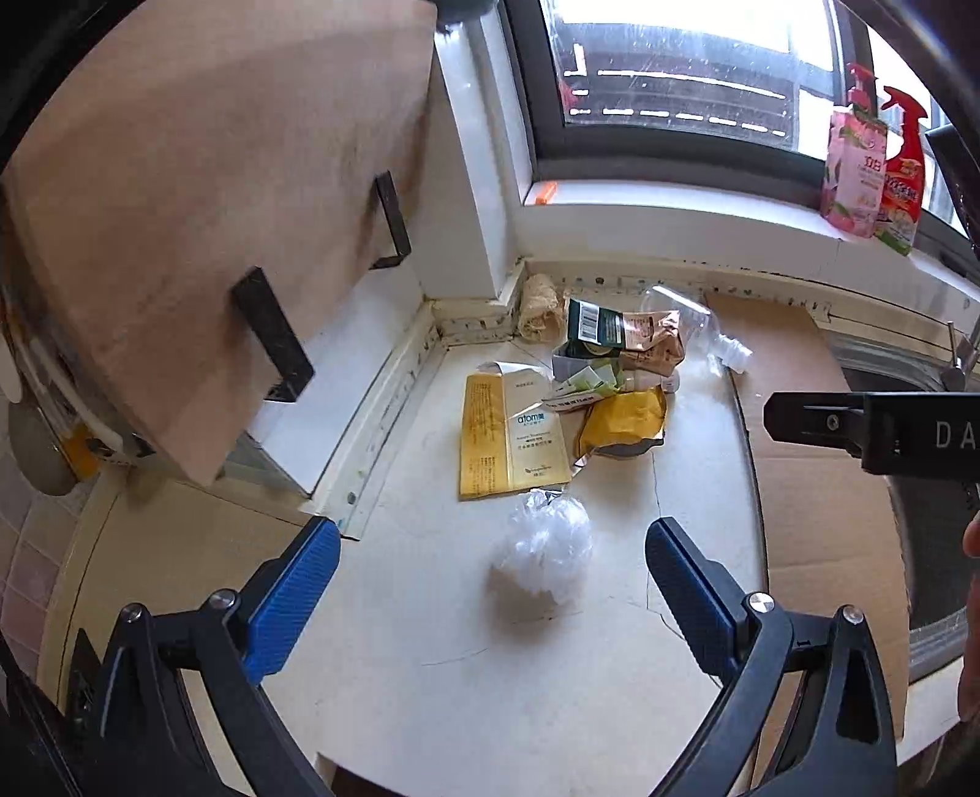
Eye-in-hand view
### distance camera the yellow wrapper
Reply in plain English.
About 27 cm.

### how wide would u say the flattened yellow box is
Reply in plain English.
Best guess: 9 cm.

### How much distance lies between the green carton at (591,325) and the crumpled white plastic bag at (546,549), point to point? Reply in plain English.
They're about 18 cm apart.

### What distance is the white counter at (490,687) from the camera at? Reply in plain English.
Estimated at 20 cm.

### between the wooden cutting board and the crumpled brown packet which is further from camera
Reply in plain English.
It's the crumpled brown packet.

### What's the z-distance of the crumpled white plastic bag from the camera? Reply in plain English.
21 cm from the camera.

